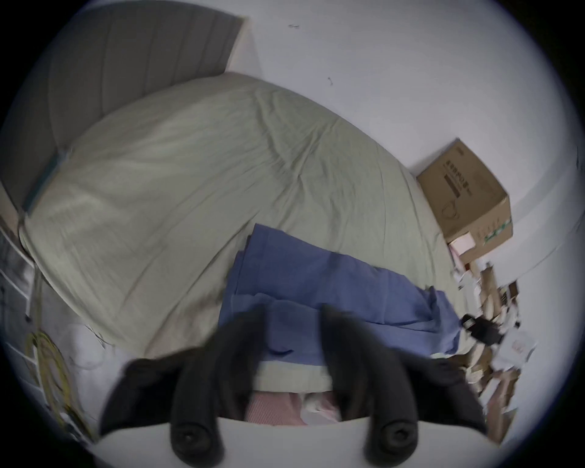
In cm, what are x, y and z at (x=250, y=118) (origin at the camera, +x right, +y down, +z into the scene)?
(-11.3, -31.1, 38.6)

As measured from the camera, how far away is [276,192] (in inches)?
11.24

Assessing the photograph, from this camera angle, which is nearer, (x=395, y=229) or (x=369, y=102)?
(x=395, y=229)

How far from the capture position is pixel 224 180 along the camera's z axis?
247mm

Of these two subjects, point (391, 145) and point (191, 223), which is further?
point (391, 145)

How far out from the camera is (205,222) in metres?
0.201

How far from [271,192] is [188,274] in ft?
0.595

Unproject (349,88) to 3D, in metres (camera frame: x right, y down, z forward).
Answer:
(0.319, -0.826, 0.714)

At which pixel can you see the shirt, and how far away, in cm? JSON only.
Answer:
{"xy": [317, 278], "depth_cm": 21.4}

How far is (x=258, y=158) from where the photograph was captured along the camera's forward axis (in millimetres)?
309

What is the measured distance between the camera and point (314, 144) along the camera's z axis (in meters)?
0.448

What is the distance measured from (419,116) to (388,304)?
1.163 metres

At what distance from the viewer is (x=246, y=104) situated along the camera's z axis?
16.78 inches

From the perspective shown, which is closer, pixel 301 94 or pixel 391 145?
pixel 301 94

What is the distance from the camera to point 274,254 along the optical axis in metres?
0.205

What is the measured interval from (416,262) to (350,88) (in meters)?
0.953

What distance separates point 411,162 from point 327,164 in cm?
103.0

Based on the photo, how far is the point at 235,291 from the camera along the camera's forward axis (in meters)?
0.176
